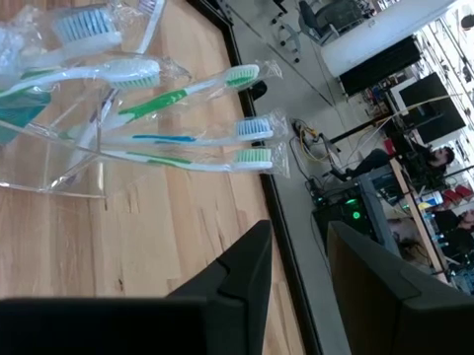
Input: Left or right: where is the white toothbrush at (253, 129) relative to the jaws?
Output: Left
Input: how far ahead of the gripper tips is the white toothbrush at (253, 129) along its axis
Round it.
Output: Around 14 centimeters
